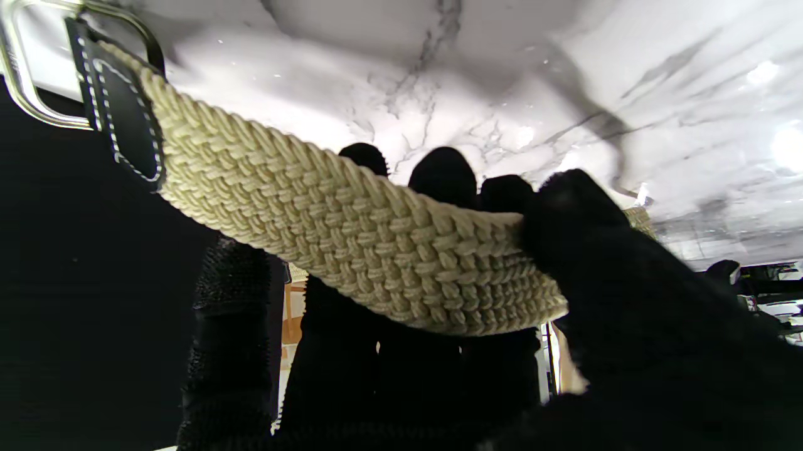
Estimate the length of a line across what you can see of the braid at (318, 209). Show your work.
True span: about 3.1 cm
Endpoints: (296, 265), (341, 157)
Span in pixels = sqrt((341 - 296)^2 + (265 - 157)^2) = 117 px
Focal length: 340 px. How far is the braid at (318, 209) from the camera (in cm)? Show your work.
Distance from the camera = focal length * true span / span in pixels = 340 * 3.1 / 117 = 9.0 cm
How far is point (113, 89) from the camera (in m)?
0.09
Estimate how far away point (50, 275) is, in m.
0.13
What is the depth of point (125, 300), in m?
0.15
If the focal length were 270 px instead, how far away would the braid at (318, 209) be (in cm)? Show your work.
Distance from the camera = focal length * true span / span in pixels = 270 * 3.1 / 117 = 7.2 cm
